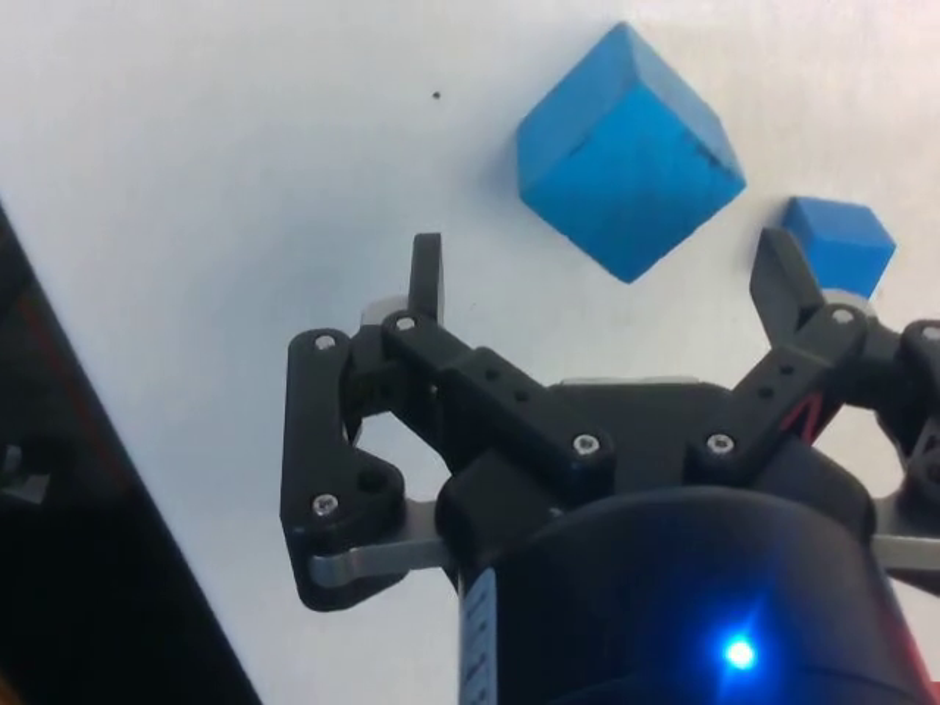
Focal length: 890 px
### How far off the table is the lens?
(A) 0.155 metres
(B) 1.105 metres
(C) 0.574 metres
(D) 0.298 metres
D

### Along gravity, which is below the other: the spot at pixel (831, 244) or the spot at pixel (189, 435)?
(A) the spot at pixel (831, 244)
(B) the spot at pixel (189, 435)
B

